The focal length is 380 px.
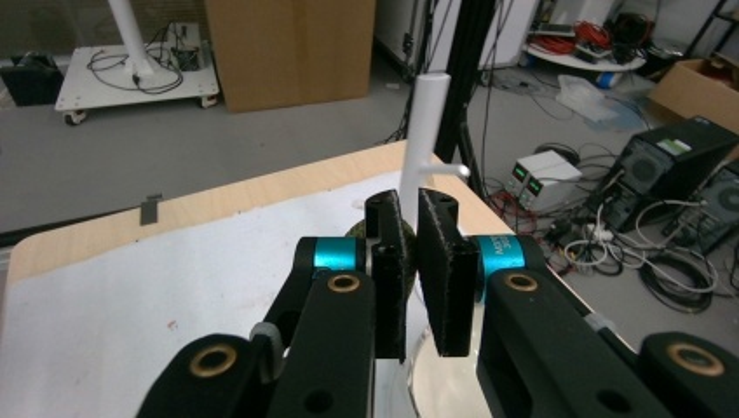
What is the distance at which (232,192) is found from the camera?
1.812 ft

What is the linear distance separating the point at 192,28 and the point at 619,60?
2578 mm

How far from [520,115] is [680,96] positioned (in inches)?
32.22

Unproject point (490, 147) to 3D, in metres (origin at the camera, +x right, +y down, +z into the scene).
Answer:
(0.592, -0.299, 1.848)

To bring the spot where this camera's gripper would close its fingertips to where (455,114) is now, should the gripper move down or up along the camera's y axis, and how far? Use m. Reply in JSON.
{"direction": "up", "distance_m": 0.350}

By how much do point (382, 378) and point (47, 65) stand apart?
2.29 meters

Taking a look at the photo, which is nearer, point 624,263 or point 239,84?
point 624,263

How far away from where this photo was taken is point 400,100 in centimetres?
207.7

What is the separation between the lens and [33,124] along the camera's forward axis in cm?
166.8

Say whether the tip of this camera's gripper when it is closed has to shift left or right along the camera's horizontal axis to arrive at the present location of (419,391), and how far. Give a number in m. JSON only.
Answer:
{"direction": "right", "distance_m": 0.030}

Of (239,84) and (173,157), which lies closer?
(173,157)

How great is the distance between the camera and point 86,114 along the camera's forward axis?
1736 millimetres

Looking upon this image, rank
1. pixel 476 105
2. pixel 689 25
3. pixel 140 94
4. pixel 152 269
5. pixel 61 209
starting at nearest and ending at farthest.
1. pixel 152 269
2. pixel 61 209
3. pixel 140 94
4. pixel 476 105
5. pixel 689 25

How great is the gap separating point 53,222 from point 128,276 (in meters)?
1.15

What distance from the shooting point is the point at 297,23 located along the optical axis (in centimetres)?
168.5

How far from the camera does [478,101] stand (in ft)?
7.12

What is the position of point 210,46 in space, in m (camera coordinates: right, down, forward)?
(-0.867, -0.884, 2.051)

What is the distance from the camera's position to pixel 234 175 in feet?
5.04

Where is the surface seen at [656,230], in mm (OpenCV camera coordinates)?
(1123, 88, 1471)

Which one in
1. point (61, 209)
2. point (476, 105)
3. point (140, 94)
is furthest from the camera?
point (476, 105)

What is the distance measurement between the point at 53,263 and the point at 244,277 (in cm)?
22.8

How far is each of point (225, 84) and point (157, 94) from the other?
32.0 cm

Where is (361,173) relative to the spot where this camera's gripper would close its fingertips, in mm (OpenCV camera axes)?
(-21, -62, 491)

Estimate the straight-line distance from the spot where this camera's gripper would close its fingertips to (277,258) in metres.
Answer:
0.36

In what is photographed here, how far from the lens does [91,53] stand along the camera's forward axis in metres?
2.00

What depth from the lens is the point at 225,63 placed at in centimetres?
170.1
